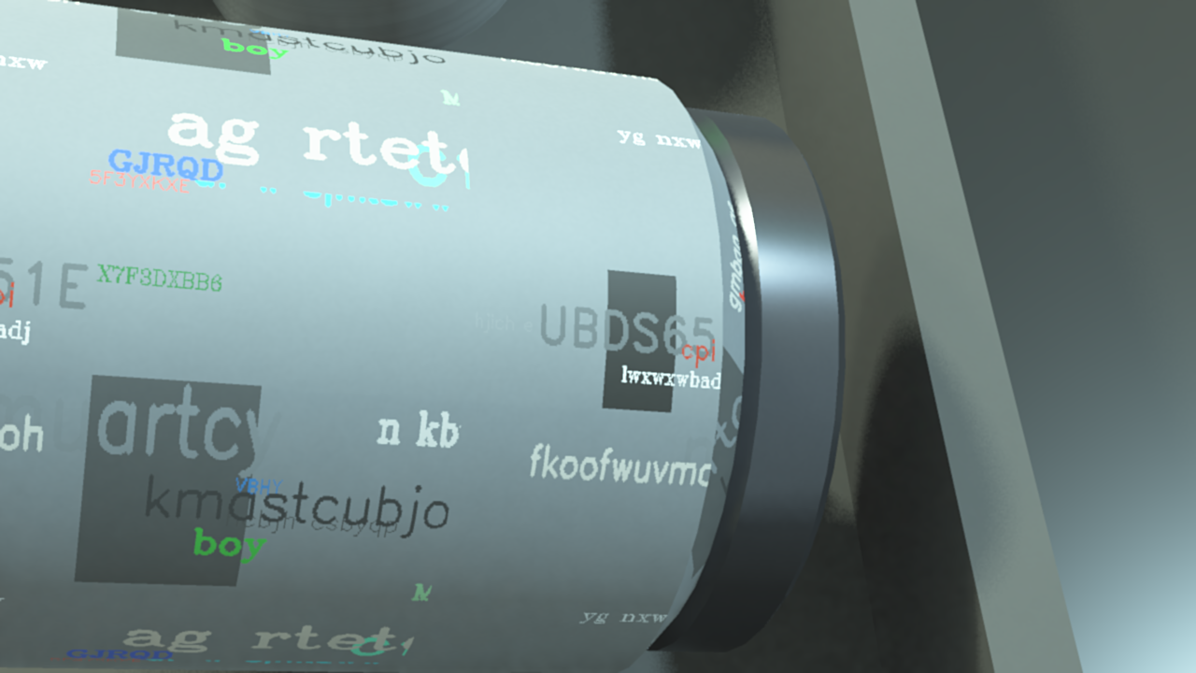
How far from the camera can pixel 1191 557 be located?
1.027 ft

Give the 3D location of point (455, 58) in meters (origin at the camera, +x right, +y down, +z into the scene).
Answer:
(-0.020, -0.038, 0.225)

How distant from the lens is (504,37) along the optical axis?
1.270 ft

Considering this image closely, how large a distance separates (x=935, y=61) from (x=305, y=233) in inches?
9.08

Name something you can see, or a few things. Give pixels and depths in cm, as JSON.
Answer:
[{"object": "jar", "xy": [394, 356], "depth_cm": 19.4}]

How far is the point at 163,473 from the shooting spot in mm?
189

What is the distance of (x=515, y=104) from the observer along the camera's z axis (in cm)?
21.5

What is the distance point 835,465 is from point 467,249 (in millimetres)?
142

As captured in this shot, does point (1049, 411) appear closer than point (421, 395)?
No

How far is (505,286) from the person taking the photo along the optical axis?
0.654 ft

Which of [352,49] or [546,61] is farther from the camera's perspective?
[546,61]

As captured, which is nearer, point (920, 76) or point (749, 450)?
point (749, 450)

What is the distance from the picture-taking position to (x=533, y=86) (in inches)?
8.70

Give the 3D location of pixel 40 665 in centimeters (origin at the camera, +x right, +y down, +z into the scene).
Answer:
(-7.2, 4.2, 21.1)

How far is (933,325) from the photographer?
9.94 inches

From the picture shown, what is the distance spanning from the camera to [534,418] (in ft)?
0.66
